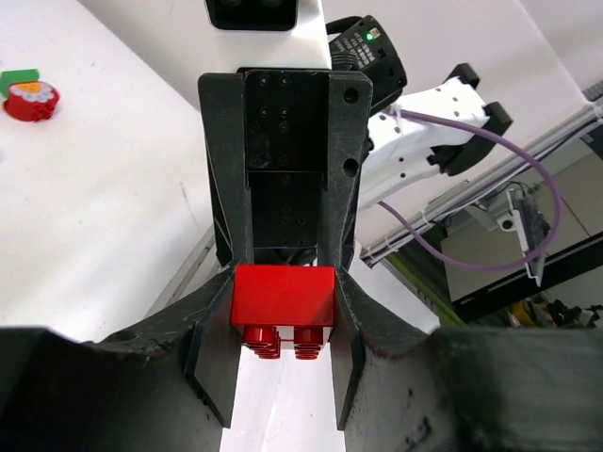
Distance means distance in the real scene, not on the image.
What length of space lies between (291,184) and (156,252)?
0.383 meters

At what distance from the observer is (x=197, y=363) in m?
0.082

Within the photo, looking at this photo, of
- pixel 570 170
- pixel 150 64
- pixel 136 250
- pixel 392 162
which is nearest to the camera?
pixel 392 162

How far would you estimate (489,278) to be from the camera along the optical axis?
367.0 cm

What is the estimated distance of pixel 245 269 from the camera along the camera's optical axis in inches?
4.77

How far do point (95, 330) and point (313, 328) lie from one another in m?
0.386

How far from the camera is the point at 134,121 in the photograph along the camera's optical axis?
2.078 ft

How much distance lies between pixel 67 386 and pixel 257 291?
0.075 metres

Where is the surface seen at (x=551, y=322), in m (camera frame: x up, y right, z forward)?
(-1.169, 3.137, 4.588)

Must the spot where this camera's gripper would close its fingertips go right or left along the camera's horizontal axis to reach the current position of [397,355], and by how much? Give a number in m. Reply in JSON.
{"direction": "right", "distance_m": 0.019}

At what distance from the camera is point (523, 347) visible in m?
0.033

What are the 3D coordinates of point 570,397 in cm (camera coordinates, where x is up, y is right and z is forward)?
(-1.4, 2.2, 3.0)

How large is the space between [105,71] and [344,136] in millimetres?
648

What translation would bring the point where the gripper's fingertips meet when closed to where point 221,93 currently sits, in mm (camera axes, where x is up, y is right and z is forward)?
(77, -30, 16)

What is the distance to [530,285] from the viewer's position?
343.2cm

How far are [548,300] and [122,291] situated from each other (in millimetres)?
5488

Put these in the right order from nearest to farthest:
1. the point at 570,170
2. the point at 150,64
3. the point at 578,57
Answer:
the point at 578,57 → the point at 150,64 → the point at 570,170

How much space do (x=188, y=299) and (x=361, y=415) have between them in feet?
0.173

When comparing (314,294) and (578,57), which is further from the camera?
(578,57)

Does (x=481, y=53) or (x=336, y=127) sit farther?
(x=481, y=53)

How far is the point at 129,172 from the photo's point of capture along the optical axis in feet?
1.857

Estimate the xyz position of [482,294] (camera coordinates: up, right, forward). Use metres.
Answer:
(-0.641, 1.791, 3.631)

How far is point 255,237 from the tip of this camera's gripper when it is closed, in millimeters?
72

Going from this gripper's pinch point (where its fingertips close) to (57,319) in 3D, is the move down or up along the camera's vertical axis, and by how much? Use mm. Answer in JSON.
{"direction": "down", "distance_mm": 80}

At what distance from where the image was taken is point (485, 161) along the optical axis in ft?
2.420

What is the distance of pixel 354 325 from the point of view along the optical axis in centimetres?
8.7

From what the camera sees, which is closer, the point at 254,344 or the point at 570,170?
the point at 254,344
